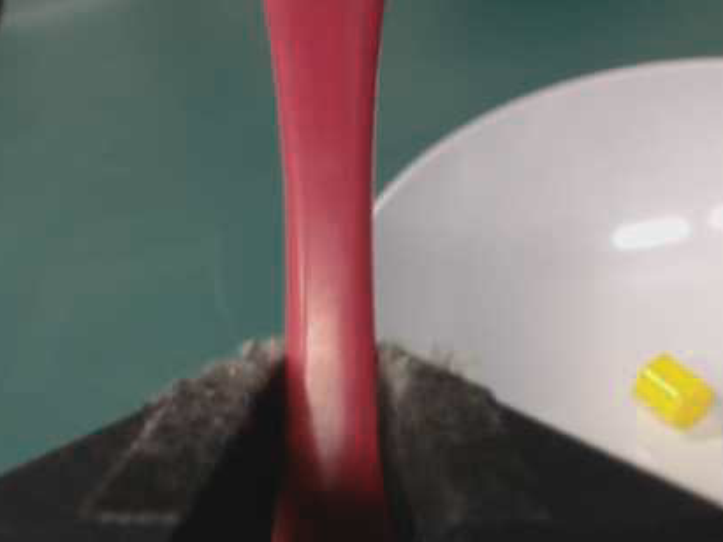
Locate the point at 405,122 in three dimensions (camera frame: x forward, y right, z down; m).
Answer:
(0.439, 0.017, -0.056)

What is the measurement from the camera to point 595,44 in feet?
1.46

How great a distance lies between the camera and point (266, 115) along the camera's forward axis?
469 millimetres

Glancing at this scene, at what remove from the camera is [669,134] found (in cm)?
30.6

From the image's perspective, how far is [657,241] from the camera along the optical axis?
0.31m

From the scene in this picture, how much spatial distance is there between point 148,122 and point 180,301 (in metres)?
0.12

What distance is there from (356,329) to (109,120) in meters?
0.37

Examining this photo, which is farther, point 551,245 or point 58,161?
point 58,161

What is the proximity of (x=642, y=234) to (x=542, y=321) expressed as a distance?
1.44 inches

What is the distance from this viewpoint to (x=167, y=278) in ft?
1.33

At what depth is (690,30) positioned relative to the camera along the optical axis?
0.44 meters

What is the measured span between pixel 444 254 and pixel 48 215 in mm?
216

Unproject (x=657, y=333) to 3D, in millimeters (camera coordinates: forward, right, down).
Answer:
(307, 79, 17)

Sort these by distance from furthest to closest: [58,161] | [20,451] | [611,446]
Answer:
[58,161], [20,451], [611,446]

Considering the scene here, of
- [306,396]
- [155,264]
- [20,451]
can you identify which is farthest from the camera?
[155,264]

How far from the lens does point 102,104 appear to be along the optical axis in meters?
0.51

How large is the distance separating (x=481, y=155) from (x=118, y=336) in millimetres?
151

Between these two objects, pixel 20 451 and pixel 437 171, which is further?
pixel 20 451

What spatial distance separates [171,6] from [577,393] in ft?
1.15

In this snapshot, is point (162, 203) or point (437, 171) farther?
point (162, 203)

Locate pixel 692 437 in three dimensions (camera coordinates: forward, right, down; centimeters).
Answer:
(28.3, 8.2, 4.1)

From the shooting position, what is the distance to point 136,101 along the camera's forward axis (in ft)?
1.66

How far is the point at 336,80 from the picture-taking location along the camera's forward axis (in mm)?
159
